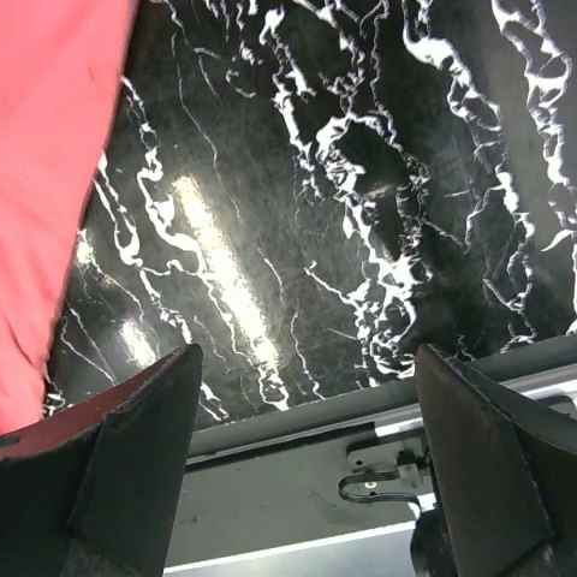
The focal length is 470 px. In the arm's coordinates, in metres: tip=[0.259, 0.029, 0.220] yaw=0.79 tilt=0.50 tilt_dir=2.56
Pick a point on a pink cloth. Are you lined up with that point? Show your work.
Pink cloth: at (34, 66)
Where the gripper would land: (341, 212)
Error right in the picture ≈ -0.202 m
Error up in the picture ≈ 0.101 m
Picture right, in the arm's axes = (cos(yaw), sin(yaw)) = (cos(0.79), sin(0.79)) = (0.704, 0.710)
Picture up, in the arm's axes = (-sin(yaw), cos(yaw)) = (-0.710, 0.704)
Move = error right × picture right + error up × picture up = -0.202 × (0.704, 0.710) + 0.101 × (-0.710, 0.704) = (-0.214, -0.072) m
Goal = tip + move = (0.259, 0.029) + (-0.214, -0.072) = (0.045, -0.043) m
Distance to move = √((-0.214)² + (-0.072)²) = 0.226 m
Lined up (within 0.02 m)? 0.226 ≥ 0.02, so no
